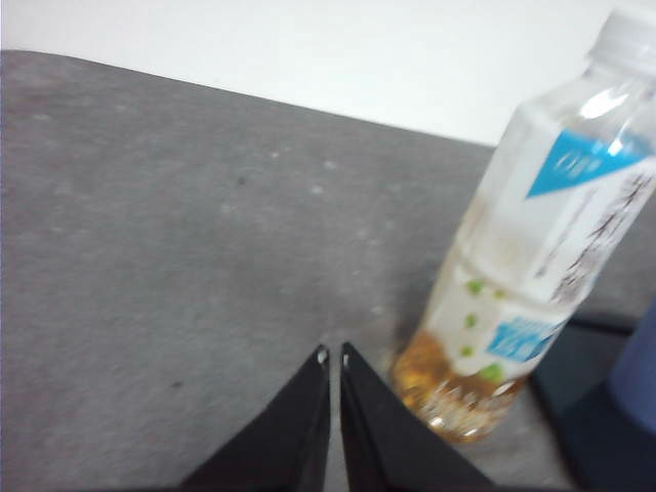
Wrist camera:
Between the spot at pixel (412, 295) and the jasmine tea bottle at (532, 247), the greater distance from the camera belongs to the spot at pixel (412, 295).
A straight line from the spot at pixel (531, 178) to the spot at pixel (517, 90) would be 0.581 m long.
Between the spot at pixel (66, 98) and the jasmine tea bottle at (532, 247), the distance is 0.531 m.
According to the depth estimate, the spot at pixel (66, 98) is 0.522 m from the camera.
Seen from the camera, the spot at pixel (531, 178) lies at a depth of 0.186 m.
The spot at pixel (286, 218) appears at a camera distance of 0.417 m.
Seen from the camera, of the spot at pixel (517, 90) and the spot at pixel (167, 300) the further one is the spot at pixel (517, 90).
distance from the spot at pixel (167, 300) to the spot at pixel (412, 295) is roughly 0.181 m
